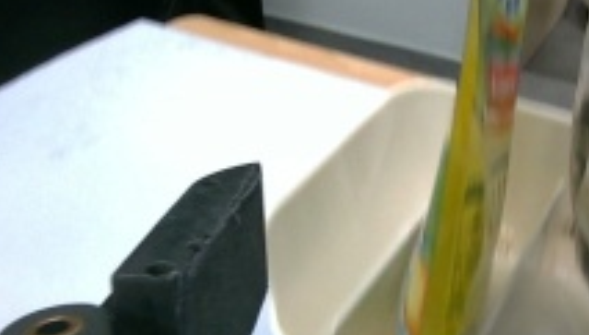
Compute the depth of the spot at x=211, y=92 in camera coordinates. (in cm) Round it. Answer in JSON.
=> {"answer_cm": 49}
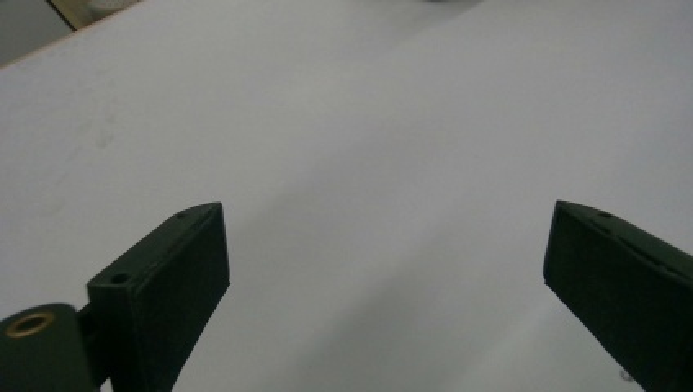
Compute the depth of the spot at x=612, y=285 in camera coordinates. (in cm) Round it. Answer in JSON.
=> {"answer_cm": 8}
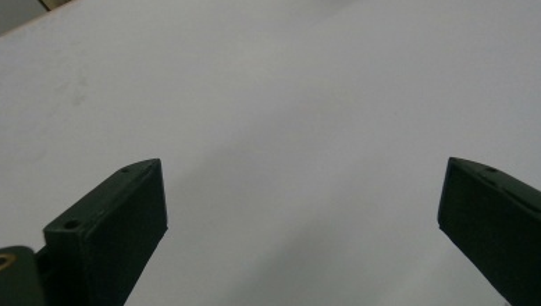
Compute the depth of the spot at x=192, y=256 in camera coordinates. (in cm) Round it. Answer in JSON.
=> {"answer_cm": 16}
